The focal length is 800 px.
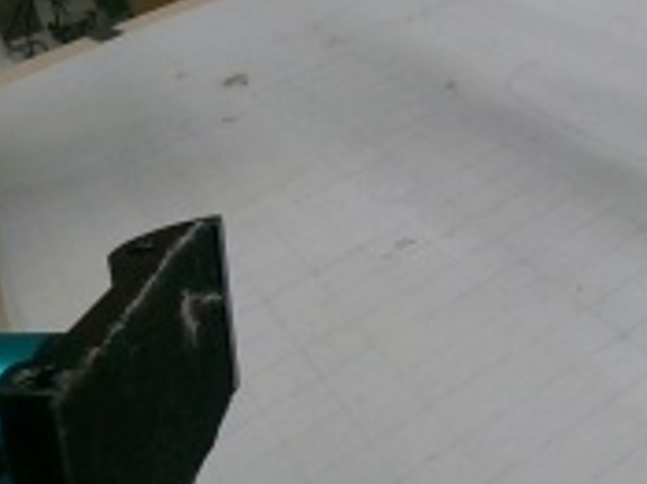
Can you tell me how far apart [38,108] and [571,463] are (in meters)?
0.497

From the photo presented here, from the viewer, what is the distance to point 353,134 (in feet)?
1.477

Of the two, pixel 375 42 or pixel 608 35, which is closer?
pixel 608 35

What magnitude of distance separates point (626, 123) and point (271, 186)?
0.185 meters

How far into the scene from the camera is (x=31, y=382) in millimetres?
70

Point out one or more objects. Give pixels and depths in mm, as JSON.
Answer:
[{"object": "bare paper mat", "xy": [434, 271], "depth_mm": 333}]

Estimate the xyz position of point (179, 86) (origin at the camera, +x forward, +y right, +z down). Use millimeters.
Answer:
(578, -98, -108)

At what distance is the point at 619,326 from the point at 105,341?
0.237 metres

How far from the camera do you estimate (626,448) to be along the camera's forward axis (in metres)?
0.235

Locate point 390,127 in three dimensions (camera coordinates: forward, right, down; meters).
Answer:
(0.446, 0.038, -0.064)

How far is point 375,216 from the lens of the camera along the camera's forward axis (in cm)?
37.8

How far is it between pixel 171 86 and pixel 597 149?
32.3 centimetres

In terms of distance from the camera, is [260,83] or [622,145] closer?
[622,145]

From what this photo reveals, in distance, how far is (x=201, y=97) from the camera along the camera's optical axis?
0.551 meters

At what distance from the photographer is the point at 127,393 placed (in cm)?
7.8

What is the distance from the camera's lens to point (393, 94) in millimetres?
477

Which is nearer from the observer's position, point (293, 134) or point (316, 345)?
point (316, 345)

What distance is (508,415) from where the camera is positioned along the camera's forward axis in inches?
10.22
